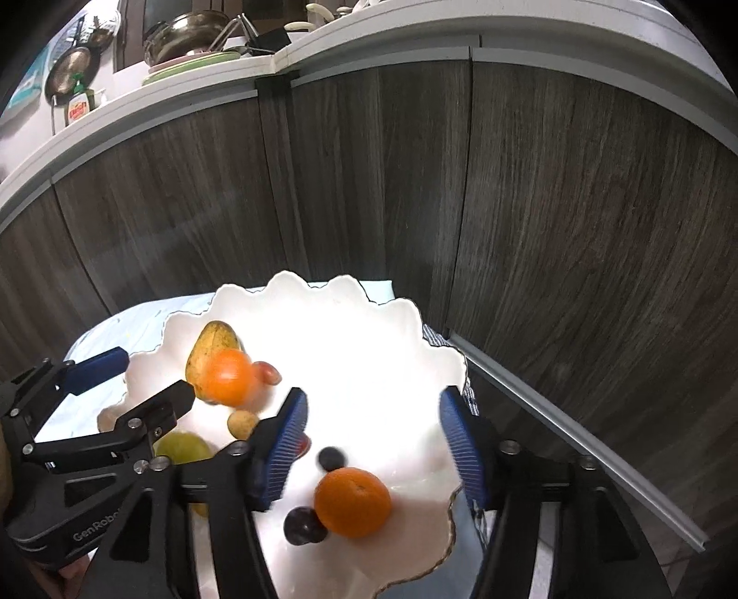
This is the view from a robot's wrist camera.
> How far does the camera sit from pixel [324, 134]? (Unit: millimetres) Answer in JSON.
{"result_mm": 354}
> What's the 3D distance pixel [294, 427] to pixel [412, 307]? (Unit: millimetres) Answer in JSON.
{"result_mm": 140}
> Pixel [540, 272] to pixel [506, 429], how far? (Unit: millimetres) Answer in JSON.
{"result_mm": 237}
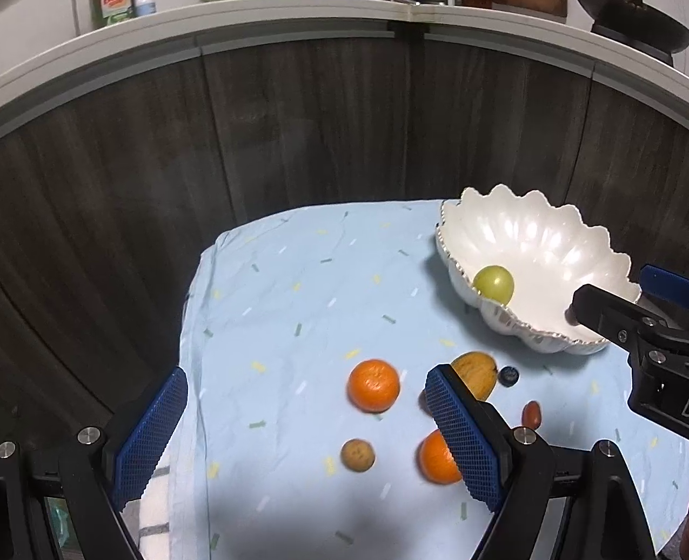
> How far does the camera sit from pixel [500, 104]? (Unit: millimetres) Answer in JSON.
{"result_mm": 501}
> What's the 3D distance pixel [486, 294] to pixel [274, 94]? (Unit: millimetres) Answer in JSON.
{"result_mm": 415}
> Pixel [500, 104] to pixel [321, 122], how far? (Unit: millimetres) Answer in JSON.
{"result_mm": 336}
